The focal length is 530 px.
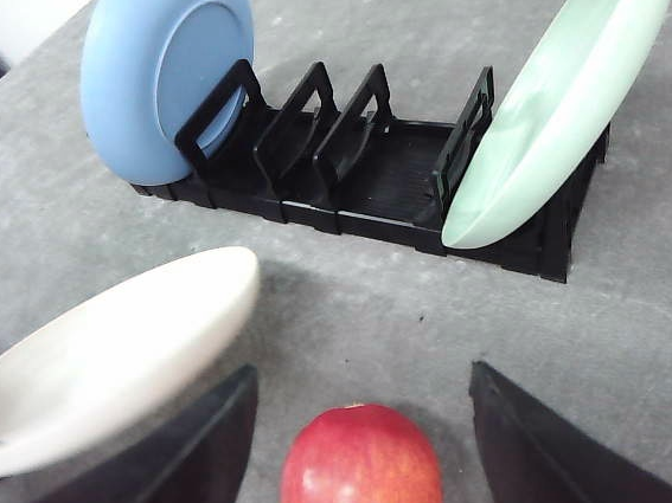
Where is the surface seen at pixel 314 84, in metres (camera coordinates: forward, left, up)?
(0.430, 0.017, 0.133)

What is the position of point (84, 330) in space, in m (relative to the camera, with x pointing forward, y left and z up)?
(0.365, 0.166, -0.053)

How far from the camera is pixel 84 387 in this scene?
1.071 feet

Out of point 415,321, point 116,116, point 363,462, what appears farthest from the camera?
point 116,116

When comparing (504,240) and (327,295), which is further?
(327,295)

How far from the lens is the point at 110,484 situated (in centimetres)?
7.8

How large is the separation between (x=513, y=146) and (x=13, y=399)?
0.344 meters

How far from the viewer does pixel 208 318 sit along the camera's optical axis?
0.973ft

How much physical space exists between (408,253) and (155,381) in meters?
0.196

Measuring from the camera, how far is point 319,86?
0.438m

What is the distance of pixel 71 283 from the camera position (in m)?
0.485

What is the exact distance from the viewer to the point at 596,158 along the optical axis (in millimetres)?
371

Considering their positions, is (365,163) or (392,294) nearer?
(392,294)

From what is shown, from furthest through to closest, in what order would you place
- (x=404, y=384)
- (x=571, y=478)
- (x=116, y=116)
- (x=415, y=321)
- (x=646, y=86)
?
(x=646, y=86) > (x=116, y=116) > (x=415, y=321) > (x=404, y=384) > (x=571, y=478)

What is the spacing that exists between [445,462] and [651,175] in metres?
0.235

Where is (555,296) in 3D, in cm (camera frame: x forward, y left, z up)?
(32.6, -13.5, -2.8)

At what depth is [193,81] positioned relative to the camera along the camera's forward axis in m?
0.422

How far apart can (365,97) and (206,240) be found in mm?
180

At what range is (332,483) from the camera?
0.762ft

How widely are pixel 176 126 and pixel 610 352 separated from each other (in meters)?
0.343

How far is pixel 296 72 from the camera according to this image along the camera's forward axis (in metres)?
0.573

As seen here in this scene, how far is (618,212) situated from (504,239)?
3.24 inches

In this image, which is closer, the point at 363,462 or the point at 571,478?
the point at 571,478
